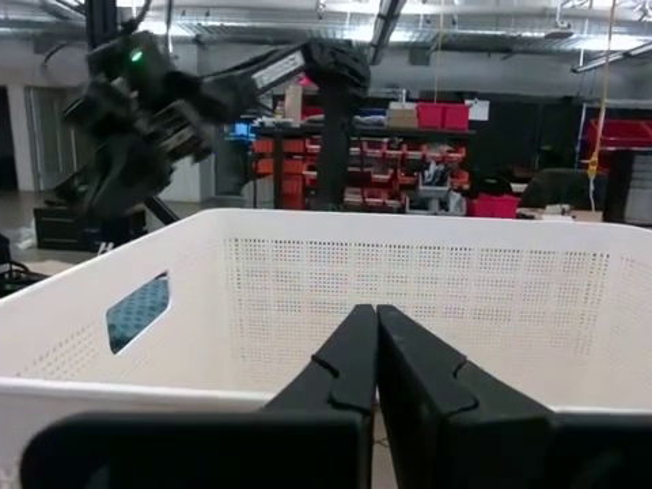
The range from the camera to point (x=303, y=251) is 1.3 ft.
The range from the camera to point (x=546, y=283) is 1.2 ft.
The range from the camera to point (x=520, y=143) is 13.1 ft.
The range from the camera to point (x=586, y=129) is 12.9 ft.
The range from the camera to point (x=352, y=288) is 1.3 ft.
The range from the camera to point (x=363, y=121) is 7.2 ft.
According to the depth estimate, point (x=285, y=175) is 8.1 ft from the camera.
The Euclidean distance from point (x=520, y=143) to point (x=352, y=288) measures 13.6 ft.
